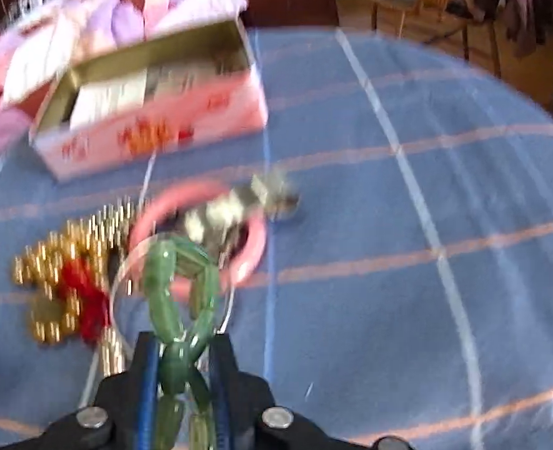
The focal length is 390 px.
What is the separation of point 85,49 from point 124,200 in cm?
70.0

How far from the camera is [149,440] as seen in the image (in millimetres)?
66

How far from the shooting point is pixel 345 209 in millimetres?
224

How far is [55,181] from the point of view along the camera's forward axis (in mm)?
295

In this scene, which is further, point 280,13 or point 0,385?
point 280,13

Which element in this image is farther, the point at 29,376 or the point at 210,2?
the point at 210,2

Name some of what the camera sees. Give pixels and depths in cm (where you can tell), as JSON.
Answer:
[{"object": "green jade bracelet", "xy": [179, 296]}, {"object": "table", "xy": [355, 332], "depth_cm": 17.0}, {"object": "metal watch", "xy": [251, 199], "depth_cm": 21.5}]

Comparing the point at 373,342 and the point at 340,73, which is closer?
the point at 373,342

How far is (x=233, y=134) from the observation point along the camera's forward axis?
29.5cm

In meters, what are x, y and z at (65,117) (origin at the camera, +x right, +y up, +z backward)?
(-0.207, 0.113, -0.335)

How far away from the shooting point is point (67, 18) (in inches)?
32.70

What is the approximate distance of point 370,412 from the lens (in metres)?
0.142

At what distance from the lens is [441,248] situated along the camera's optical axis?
19.3 cm

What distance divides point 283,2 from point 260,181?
2.088 metres

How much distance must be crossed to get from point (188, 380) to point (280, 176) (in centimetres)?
14.0

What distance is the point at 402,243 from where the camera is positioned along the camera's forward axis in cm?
20.1

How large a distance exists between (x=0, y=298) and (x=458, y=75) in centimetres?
41.1

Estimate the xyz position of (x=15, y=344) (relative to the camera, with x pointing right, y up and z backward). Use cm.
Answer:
(-15.2, -7.2, -18.2)
